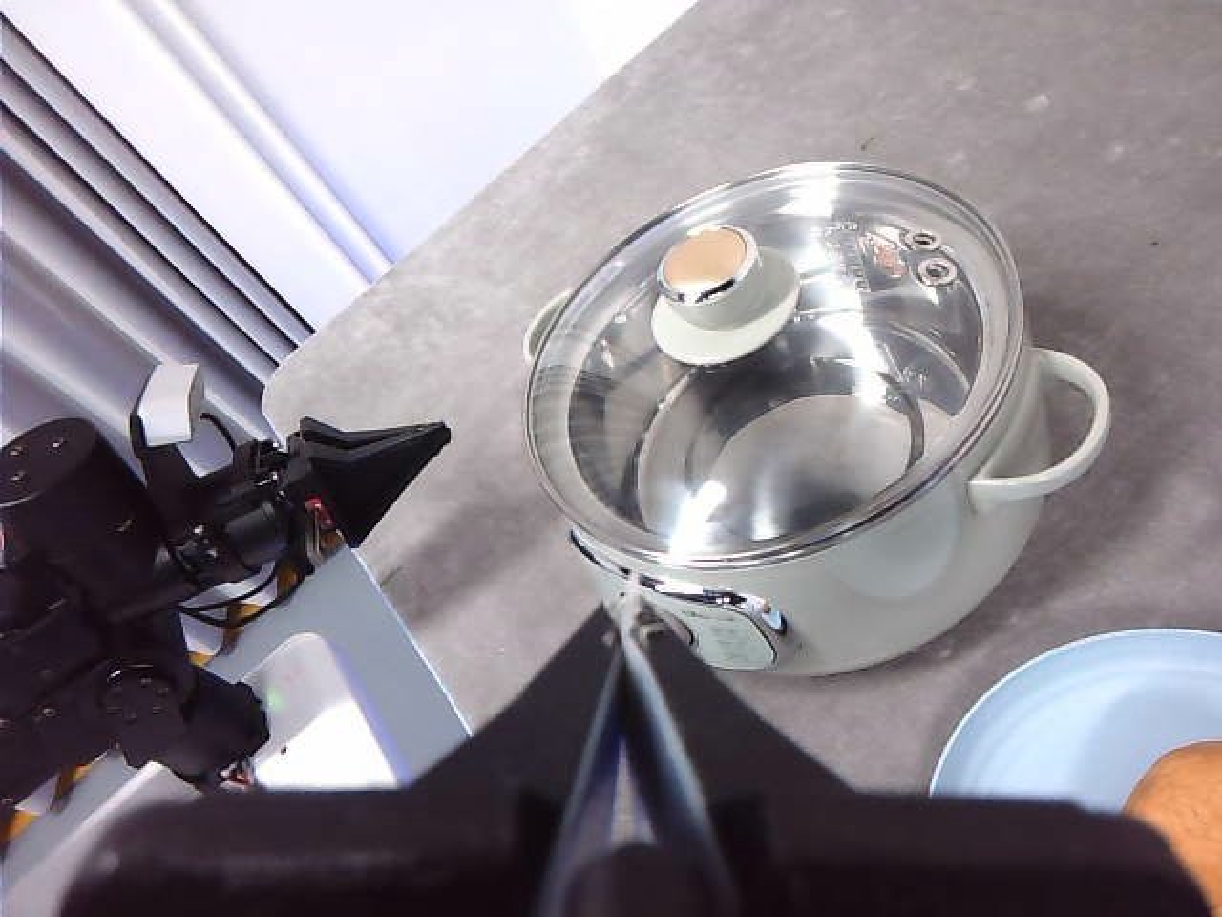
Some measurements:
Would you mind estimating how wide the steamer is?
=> 0.227 meters
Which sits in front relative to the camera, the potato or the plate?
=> the potato
